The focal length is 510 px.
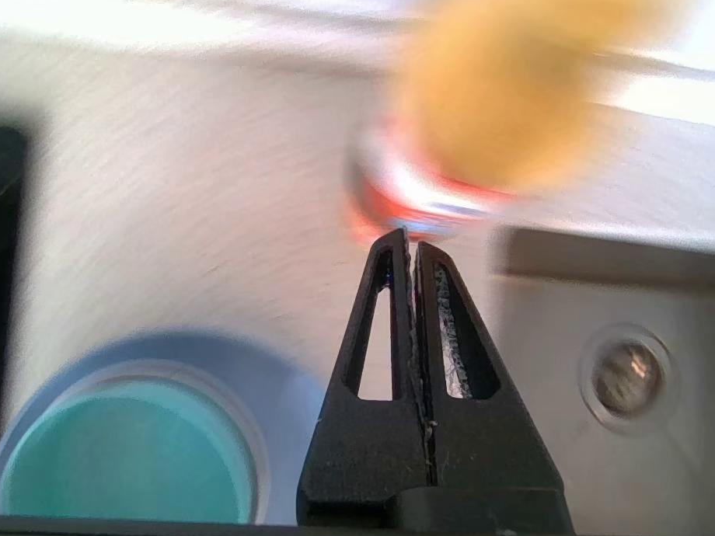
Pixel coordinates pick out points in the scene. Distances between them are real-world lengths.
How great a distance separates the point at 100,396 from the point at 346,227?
0.551 feet

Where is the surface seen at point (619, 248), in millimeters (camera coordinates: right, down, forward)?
(195, -15, 374)

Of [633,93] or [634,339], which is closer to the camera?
[633,93]

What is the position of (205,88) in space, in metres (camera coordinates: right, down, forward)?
(-0.096, -0.113, 0.319)

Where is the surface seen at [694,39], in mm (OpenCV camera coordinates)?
(195, -132, 291)

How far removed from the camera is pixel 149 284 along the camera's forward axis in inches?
11.83

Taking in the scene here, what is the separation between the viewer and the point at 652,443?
1.856ft

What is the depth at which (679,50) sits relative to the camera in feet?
0.99

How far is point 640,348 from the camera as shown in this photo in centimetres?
57.0

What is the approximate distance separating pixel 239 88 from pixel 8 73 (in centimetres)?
13.5

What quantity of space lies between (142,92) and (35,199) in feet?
0.29

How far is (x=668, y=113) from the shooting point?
0.36 m

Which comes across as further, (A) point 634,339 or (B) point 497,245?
(A) point 634,339

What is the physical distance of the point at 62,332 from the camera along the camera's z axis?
0.944 feet

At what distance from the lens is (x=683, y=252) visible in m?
0.38

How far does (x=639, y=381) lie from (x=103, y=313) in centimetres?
55.1

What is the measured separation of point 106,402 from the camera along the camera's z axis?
0.821 feet

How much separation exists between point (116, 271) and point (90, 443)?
10.0 cm

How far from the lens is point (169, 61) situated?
1.038 ft

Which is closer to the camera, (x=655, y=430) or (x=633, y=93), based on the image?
(x=633, y=93)

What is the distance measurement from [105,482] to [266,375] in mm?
98
